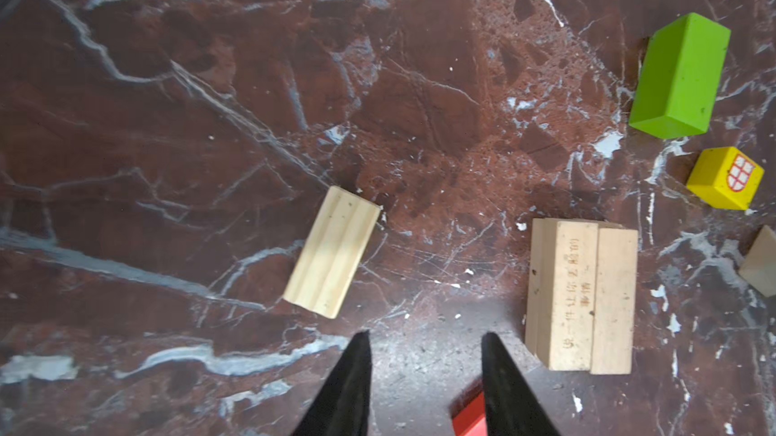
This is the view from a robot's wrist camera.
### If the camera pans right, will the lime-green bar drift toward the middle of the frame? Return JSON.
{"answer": "yes"}

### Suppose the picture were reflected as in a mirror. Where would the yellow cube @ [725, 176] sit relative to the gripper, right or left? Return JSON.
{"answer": "left"}

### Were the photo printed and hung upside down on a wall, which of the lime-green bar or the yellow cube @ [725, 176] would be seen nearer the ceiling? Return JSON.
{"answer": "the yellow cube"}

